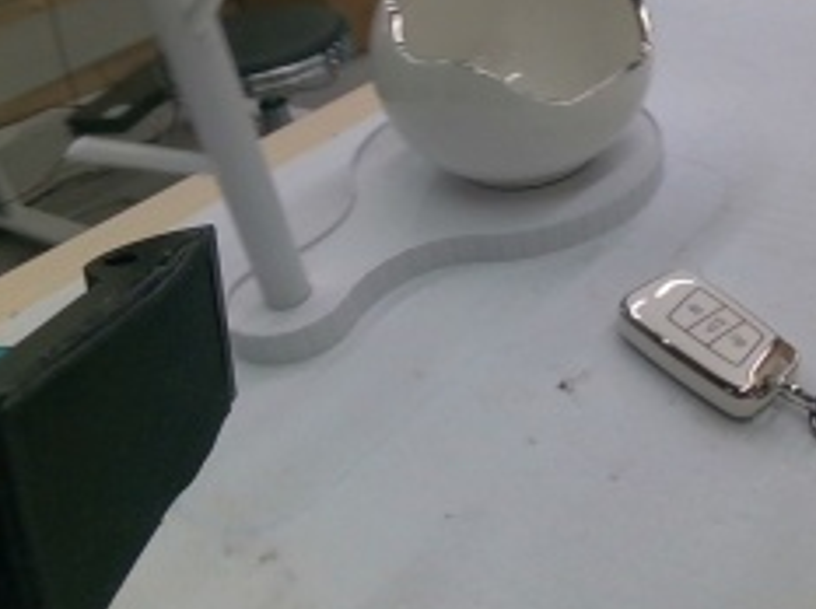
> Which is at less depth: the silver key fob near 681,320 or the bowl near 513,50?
The silver key fob.
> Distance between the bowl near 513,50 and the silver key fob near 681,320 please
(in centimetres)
19.9 centimetres.
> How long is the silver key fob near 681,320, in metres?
0.063 metres.
